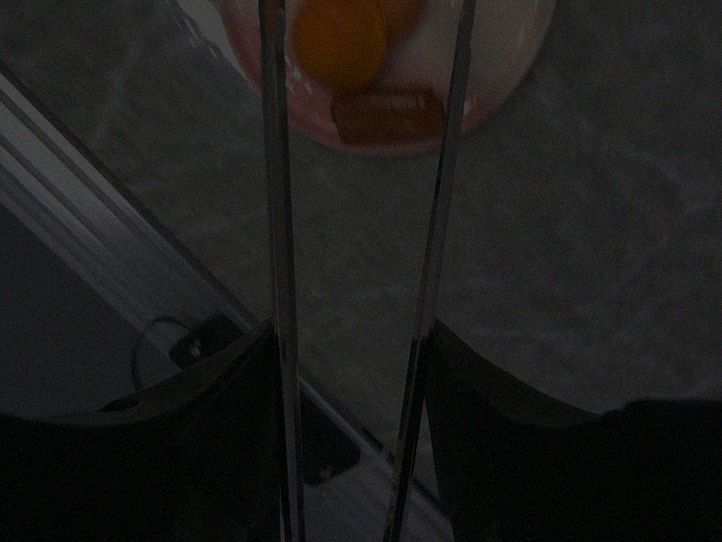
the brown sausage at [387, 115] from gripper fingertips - 0.182 m
